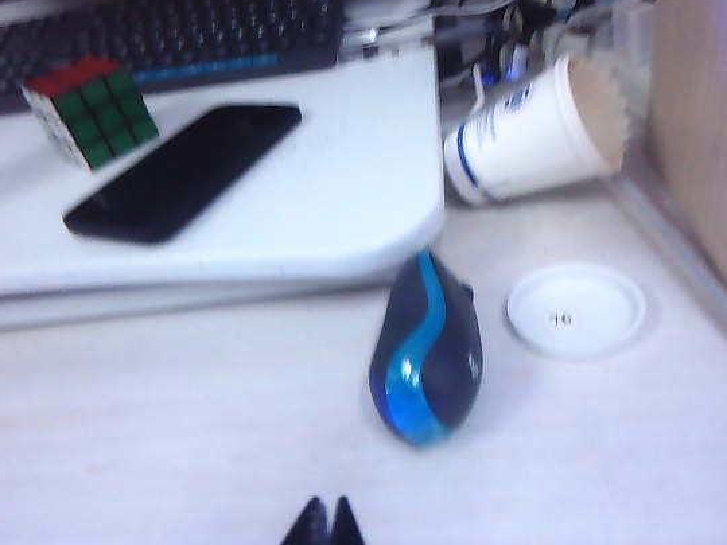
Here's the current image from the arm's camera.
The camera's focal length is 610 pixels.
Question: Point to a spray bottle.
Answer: I can't see the spray bottle here.

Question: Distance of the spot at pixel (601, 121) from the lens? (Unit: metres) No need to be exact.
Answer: Approximately 0.35 m.

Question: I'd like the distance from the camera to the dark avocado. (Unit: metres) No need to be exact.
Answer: I can't see the dark avocado here.

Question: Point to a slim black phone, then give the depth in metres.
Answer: (183, 171), 0.39 m

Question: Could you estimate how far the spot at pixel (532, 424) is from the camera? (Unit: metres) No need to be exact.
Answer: Approximately 0.27 m.

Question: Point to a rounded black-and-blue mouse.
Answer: (426, 349)

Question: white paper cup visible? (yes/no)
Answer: Yes.

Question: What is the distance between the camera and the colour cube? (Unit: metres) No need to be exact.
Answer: Approximately 0.43 m.

